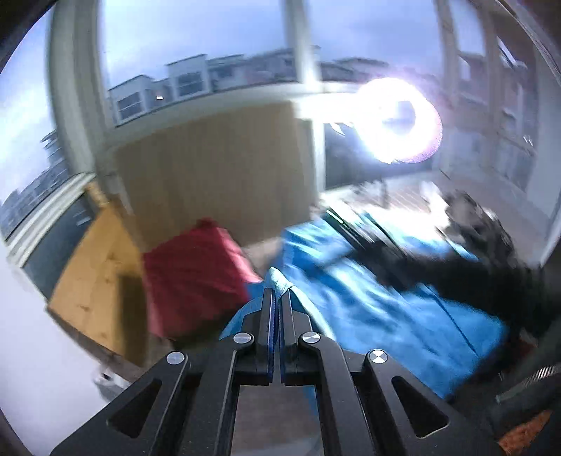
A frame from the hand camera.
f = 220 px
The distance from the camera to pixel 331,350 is 6.5 cm.
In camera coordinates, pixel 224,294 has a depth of 37.5 cm.
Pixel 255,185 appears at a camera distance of 61.8 cm.
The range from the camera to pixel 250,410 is 29.6 cm.
